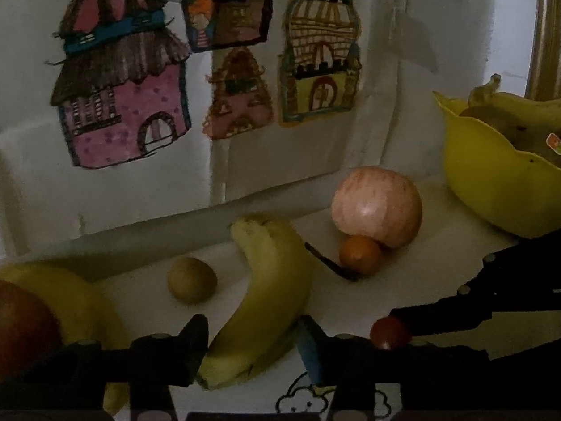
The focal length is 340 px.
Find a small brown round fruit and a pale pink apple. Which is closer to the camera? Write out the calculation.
Small brown round fruit: at (192, 281), depth ≈ 18.8 cm
Pale pink apple: at (377, 207), depth ≈ 21.1 cm
Compare the depths: 18.8 < 21.1
Answer: small brown round fruit
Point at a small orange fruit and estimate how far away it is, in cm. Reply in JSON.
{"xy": [361, 254], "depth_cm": 21.2}
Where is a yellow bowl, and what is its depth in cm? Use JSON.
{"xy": [504, 189], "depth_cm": 23.1}
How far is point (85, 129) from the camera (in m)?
0.162
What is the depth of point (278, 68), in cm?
19.9
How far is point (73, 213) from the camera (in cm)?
17.7
